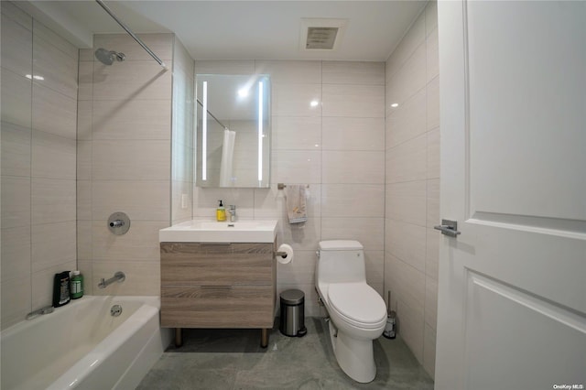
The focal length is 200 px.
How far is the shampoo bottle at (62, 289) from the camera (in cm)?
133.6
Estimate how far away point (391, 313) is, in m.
1.57
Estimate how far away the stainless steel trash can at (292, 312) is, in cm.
160.1
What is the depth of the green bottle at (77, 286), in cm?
141.9
